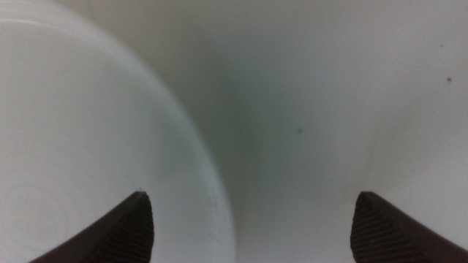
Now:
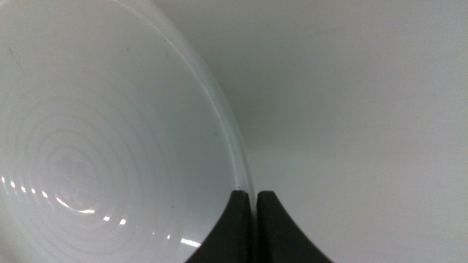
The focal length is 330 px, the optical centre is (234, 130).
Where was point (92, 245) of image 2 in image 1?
out of view
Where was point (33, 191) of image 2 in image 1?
out of view
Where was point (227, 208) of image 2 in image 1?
on the gripper
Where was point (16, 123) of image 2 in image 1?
out of view
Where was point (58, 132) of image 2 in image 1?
out of view
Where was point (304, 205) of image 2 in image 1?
out of view
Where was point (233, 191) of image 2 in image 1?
on the gripper
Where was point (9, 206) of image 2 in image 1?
out of view
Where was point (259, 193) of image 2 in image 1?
on the gripper
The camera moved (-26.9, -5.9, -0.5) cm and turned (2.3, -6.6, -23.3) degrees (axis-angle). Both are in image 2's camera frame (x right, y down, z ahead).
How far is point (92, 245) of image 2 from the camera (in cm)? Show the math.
In image 1: out of view, so can't triangulate
Depth by eye ~ 17.9 cm
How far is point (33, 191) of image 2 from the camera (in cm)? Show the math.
In image 1: out of view, so can't triangulate
Depth by eye ~ 17.6 cm
